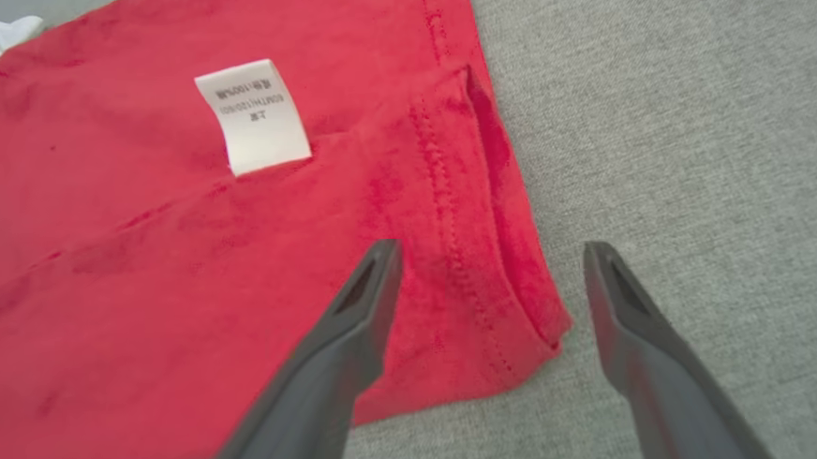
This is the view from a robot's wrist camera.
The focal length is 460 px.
Operator: how wide the care label is? Answer in centimeters.
Robot: Maybe 2.5 cm.
